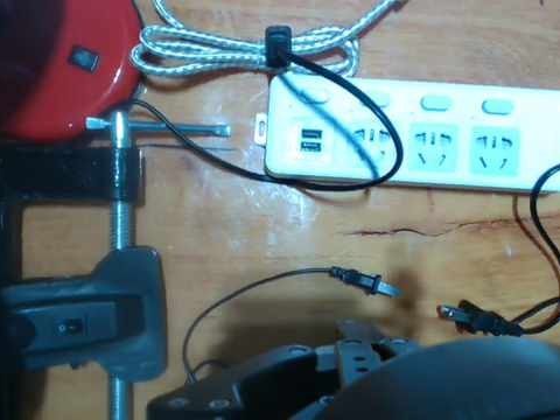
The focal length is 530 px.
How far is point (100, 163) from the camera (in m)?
0.367
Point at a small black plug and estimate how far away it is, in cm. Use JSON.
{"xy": [278, 34], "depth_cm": 35.8}
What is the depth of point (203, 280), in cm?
39.6
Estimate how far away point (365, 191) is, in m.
0.396
